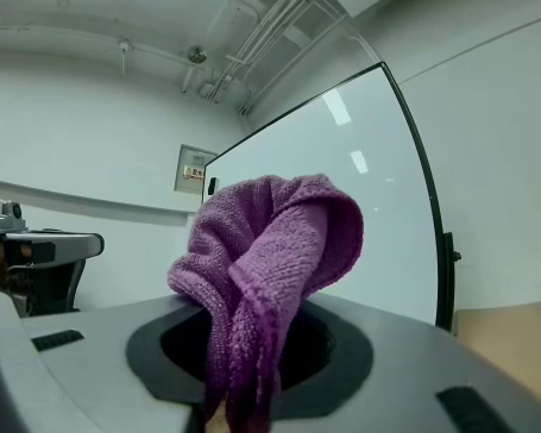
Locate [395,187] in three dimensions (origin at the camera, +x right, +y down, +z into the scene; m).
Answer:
(0.342, -0.073, 0.440)

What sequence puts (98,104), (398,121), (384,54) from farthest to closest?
(98,104), (384,54), (398,121)

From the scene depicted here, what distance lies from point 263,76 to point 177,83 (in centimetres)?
113.0

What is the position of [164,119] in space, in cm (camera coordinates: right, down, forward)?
(-120.0, -109.4, 167.0)

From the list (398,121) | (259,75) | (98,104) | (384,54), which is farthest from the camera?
(259,75)

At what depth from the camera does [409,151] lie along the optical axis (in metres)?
0.412

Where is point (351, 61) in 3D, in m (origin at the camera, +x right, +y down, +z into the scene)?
(0.741, -1.324, 1.182)

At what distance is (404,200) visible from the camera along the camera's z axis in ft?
1.382

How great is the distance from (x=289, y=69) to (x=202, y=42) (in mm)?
1043

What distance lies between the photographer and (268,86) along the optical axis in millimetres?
1903

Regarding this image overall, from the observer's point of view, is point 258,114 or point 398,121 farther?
point 258,114

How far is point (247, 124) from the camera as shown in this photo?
232.9 centimetres

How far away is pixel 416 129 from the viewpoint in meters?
0.394

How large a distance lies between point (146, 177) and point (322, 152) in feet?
5.574

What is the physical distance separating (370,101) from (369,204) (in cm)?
33.9

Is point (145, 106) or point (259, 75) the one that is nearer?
point (145, 106)

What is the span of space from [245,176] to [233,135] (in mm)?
1626

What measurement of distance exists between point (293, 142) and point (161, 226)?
5.216 feet

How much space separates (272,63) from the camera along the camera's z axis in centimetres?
174.3

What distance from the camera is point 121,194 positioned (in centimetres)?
136.6

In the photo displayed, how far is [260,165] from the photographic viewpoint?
823 mm

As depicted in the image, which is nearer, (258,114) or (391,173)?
(391,173)

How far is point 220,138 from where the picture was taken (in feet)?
6.880
